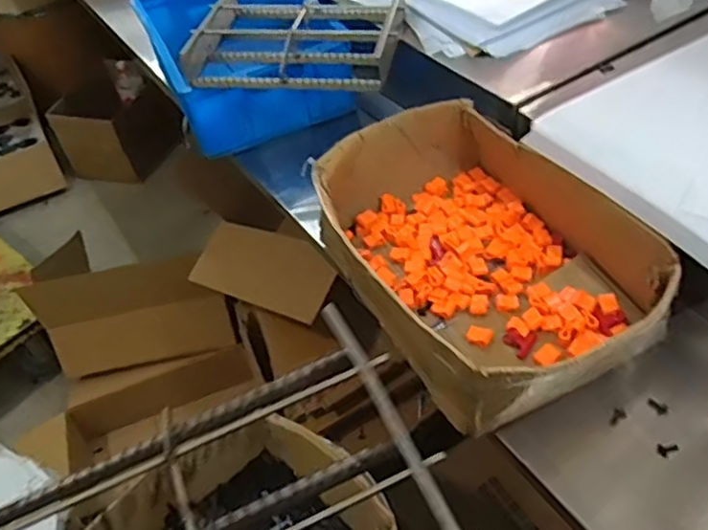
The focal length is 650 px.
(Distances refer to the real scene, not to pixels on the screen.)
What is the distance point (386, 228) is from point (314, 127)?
1.132ft

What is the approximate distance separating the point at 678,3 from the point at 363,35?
50.3 centimetres

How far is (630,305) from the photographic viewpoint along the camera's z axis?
784 mm

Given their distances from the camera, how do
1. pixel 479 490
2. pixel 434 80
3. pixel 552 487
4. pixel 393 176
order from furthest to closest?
1. pixel 479 490
2. pixel 434 80
3. pixel 393 176
4. pixel 552 487

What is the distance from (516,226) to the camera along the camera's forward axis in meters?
0.899

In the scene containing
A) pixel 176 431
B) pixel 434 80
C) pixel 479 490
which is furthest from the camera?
pixel 479 490

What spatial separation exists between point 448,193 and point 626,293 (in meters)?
0.301

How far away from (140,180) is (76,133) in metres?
0.278

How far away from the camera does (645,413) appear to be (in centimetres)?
69.6

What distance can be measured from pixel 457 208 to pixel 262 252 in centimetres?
53.3

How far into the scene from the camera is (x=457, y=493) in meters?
1.298

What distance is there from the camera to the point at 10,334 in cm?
168.0

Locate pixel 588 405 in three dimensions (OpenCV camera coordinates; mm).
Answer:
(263, 157, 720)

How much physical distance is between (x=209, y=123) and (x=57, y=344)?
831 millimetres

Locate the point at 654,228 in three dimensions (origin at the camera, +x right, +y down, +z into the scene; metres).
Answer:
(0.326, -0.040, 0.691)

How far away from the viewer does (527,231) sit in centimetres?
89.1

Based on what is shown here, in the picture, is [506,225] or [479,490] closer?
[506,225]

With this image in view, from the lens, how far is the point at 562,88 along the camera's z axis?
92.1 centimetres

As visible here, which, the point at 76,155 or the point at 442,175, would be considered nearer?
the point at 442,175

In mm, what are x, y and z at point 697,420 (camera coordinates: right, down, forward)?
(375, 170, 695)

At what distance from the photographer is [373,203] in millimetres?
962

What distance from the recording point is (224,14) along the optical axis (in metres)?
1.145

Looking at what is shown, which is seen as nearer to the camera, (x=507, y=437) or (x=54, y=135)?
(x=507, y=437)
